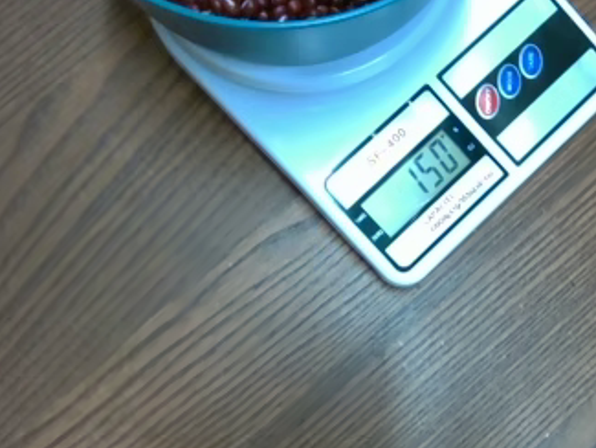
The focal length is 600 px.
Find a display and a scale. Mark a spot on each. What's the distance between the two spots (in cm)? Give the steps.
Display: at (435, 164), depth: about 26.9 cm
Scale: at (406, 129), depth: about 26.8 cm
Gap across the image: about 2.0 cm
Depth gap = 26.9 - 26.8 = 0.1 cm
Straight-line distance = sqrt(gap across the image^2 + depth gap^2) = sqrt(2.0^2 + 0.1^2) = 2.0 cm
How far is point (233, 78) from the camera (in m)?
0.255
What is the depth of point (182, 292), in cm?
27.7
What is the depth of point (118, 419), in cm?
27.0
